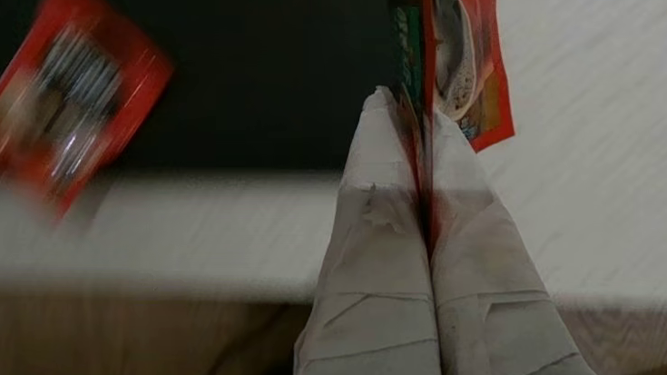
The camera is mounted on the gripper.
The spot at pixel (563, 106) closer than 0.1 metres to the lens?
no

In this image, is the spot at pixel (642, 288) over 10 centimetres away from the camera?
yes

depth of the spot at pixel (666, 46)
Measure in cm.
About 19.4 centimetres from the camera.

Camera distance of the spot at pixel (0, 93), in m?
0.252 metres, roughly.

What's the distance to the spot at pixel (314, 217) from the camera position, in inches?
Somewhere near 9.4 inches.

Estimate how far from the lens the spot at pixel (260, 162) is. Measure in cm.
About 23.8 centimetres from the camera.

